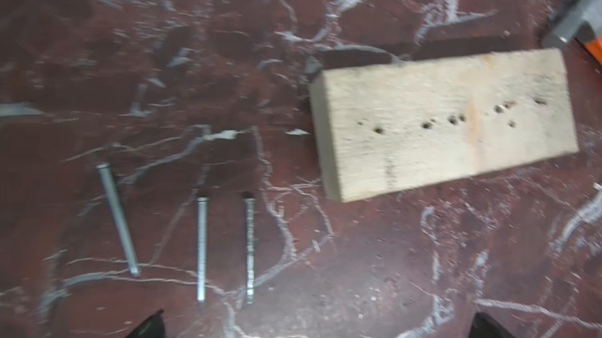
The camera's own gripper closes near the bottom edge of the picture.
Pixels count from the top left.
**Give the distance from the end effector fingertips to the wooden block.**
The separation between the fingertips and the wooden block measures 16.3 centimetres.

